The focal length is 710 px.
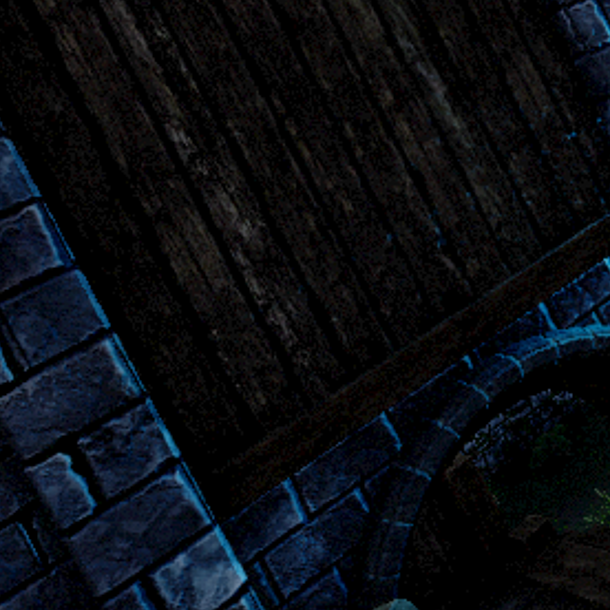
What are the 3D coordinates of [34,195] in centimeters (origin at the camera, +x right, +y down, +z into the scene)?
(-88, -36, 226)

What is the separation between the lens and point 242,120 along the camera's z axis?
272 centimetres

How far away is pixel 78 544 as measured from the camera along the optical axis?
87.1 inches

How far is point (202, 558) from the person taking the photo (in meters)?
2.35

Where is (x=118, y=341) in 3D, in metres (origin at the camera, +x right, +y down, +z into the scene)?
(-0.62, 0.11, 2.35)

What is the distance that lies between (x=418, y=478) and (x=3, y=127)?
1.94m

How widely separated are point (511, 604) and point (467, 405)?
442 centimetres

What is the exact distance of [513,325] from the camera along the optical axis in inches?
124

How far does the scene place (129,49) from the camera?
257 cm

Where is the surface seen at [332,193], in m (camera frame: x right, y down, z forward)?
(0.11, -0.46, 2.83)

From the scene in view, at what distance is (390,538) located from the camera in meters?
2.66

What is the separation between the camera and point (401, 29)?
305 cm

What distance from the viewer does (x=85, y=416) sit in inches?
88.8

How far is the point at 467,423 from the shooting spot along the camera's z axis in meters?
2.84
